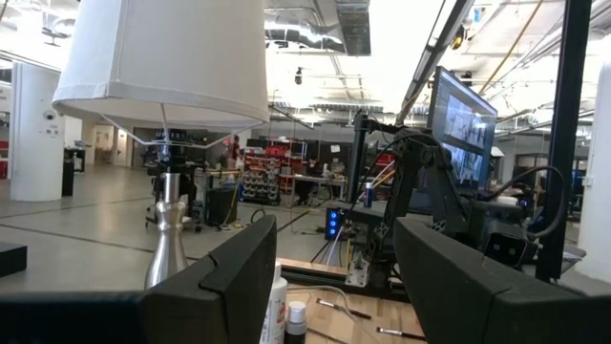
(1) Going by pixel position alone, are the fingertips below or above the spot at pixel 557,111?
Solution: below
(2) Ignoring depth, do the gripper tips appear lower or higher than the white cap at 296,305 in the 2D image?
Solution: higher
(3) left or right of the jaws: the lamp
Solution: left
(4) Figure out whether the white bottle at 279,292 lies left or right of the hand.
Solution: left
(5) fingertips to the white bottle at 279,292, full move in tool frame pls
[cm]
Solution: left 5.5 cm, down 27.2 cm, forward 28.2 cm
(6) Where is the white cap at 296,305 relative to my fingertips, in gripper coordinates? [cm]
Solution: left 3.0 cm, down 31.1 cm, forward 29.9 cm
